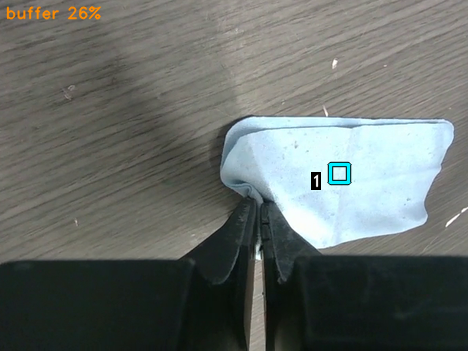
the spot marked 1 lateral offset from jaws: Right: 0.039m.
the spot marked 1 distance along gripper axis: 0.018m.
